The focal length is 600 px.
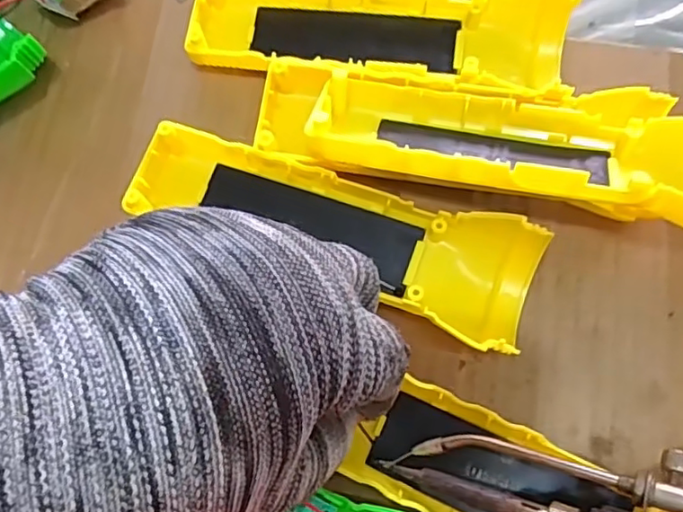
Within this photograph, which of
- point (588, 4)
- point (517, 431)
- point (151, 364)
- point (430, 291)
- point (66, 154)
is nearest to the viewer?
point (151, 364)

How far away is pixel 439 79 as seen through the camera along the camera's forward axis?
25.0cm

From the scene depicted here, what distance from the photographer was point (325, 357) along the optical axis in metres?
0.14

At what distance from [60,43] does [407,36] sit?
0.16m

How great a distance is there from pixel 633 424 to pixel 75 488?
0.20 meters

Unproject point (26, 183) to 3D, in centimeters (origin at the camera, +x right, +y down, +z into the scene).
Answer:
(-13.6, -3.1, 25.6)

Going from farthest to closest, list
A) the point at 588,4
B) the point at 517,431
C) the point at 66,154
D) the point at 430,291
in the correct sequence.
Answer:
the point at 588,4 > the point at 66,154 > the point at 430,291 > the point at 517,431

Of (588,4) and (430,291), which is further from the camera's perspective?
(588,4)

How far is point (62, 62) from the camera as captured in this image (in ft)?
0.89

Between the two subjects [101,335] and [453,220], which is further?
[453,220]

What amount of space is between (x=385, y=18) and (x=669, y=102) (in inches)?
4.95

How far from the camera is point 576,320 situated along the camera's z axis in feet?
0.80

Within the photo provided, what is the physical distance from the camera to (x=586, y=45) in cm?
28.2

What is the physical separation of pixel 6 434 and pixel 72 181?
0.535 feet

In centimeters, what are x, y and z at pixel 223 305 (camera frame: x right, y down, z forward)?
(-2.6, 1.1, 13.2)

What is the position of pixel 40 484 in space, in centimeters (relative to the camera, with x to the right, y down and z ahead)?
(-5.9, 4.5, 11.5)

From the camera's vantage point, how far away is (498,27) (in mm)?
270

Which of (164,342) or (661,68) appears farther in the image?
(661,68)

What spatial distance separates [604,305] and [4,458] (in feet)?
0.71

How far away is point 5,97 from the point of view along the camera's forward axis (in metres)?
0.25

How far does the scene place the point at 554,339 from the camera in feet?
0.79

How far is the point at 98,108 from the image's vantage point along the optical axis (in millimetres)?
266

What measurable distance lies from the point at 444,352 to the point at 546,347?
0.04 m
